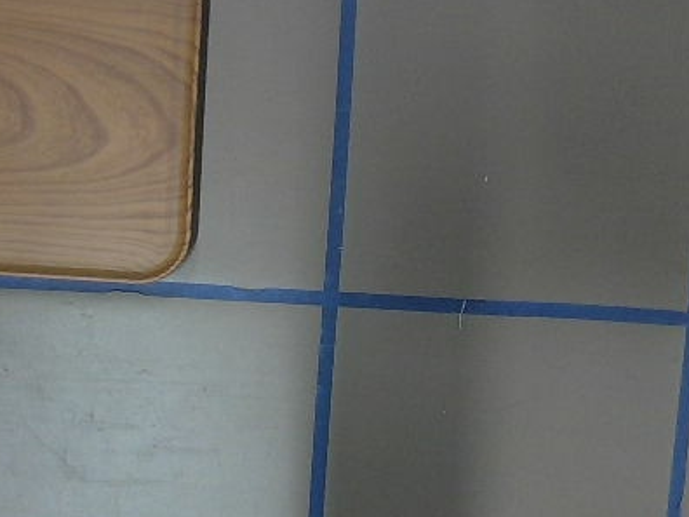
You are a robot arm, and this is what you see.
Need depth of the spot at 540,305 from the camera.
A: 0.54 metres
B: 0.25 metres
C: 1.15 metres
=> A
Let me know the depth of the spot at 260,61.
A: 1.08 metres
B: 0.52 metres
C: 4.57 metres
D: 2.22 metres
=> B
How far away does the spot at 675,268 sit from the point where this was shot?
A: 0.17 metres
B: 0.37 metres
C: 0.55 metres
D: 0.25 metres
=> C
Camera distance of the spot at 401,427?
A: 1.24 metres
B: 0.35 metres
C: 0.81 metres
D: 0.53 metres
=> D
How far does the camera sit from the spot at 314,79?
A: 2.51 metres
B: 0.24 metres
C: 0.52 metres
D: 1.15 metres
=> C
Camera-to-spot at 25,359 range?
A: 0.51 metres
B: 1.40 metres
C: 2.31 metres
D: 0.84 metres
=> A
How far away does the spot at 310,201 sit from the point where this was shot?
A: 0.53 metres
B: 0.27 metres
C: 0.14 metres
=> A
